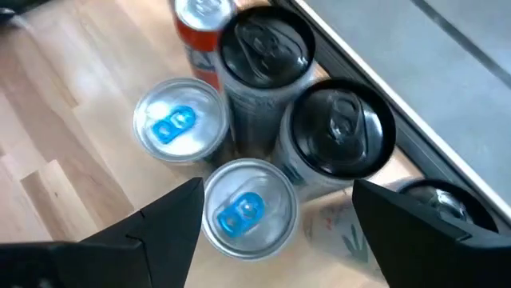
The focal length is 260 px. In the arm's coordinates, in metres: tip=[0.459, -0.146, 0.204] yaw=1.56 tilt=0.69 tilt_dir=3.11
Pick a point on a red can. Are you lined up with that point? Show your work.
Red can: at (201, 15)
Going straight down, the gripper lands at: (279, 196)
Offset right in the picture ≈ -0.064 m
Offset up in the picture ≈ 0.170 m
Picture right, in the arm's axes = (cos(yaw), sin(yaw)) = (cos(1.56), sin(1.56)) = (0.011, 1.000)
Picture up, in the arm's axes = (-sin(yaw), cos(yaw)) = (-1.000, 0.011)
Move = offset right × picture right + offset up × picture up = -0.064 × (0.011, 1.000) + 0.170 × (-1.000, 0.011) = (-0.171, -0.062) m
Goal = tip + move = (0.459, -0.146) + (-0.171, -0.062) = (0.288, -0.208) m
Length of the move = √((-0.171)² + (-0.062)²) = 0.182 m
Lined up (within 0.02 m)? 0.182 ≥ 0.02, so no
